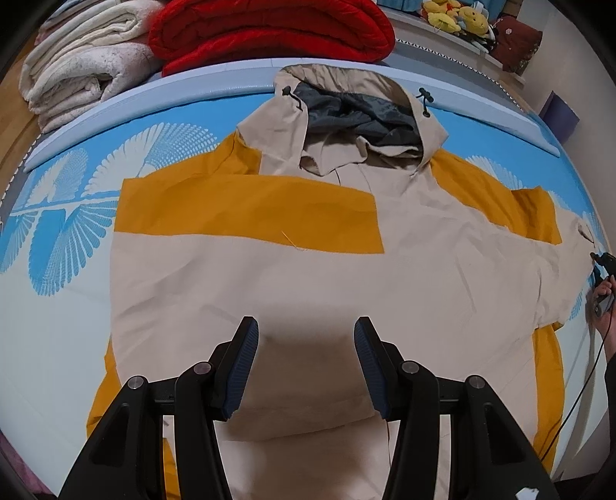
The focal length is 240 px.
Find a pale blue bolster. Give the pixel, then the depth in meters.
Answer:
(161, 92), 0.311 meters

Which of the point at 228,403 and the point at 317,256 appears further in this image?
the point at 317,256

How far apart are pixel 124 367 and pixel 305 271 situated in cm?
18.7

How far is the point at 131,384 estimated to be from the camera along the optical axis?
5.9 centimetres

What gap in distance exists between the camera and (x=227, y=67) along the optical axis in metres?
0.35

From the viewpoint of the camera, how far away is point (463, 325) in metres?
0.19

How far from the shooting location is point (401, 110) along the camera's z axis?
22.3cm

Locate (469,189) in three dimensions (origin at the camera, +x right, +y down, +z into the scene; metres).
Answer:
(0.225, -0.098, 0.261)

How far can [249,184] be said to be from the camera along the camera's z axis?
20.4 cm

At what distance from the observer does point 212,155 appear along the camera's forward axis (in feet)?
0.84

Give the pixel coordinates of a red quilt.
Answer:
(269,34)

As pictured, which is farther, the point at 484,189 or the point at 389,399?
the point at 484,189

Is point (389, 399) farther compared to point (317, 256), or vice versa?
point (317, 256)

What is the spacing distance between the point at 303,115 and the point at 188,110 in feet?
0.84

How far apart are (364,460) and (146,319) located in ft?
0.73

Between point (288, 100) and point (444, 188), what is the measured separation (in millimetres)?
212

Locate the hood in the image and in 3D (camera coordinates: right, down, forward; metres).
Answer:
(357, 107), at (0.064, -0.194, 0.251)

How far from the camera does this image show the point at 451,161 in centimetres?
27.3

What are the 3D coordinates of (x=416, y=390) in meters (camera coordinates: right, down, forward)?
(0.036, 0.042, 0.063)

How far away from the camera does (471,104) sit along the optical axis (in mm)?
394
